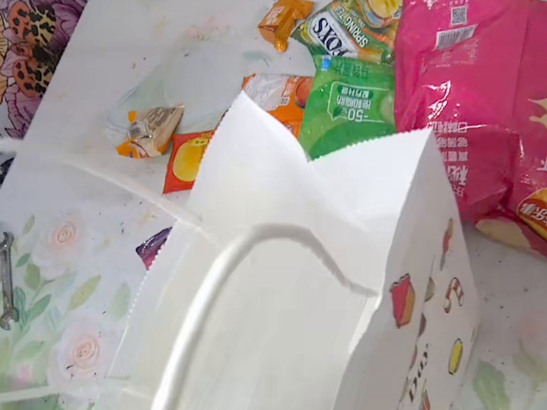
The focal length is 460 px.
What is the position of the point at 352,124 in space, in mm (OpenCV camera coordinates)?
(85, -74, 492)

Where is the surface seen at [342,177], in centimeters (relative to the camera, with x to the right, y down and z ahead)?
(3.1, -0.9, 20.2)

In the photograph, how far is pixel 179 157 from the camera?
25.09 inches

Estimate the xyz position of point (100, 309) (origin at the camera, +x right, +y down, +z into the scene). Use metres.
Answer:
(-0.213, 0.127, 0.601)

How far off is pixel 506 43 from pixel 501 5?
0.045 metres

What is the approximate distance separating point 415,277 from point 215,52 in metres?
0.585

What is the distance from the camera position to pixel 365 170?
19.7 centimetres

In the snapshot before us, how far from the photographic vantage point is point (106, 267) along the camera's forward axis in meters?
0.628

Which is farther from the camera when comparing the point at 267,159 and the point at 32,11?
the point at 32,11

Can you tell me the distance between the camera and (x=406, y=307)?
7.84 inches

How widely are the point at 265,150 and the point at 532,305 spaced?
11.74 inches

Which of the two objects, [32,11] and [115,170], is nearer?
[115,170]

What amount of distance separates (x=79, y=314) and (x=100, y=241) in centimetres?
9.4

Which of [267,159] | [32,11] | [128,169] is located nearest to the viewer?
[267,159]

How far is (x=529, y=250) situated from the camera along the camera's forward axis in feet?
1.309

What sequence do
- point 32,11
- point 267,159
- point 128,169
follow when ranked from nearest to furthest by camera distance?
point 267,159
point 128,169
point 32,11

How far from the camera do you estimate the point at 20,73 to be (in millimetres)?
886

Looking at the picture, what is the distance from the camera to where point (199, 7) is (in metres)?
0.786

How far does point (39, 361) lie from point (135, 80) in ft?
1.327

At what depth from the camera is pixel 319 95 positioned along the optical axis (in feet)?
1.653

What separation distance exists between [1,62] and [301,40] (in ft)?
1.731

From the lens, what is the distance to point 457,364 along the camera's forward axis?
328 millimetres
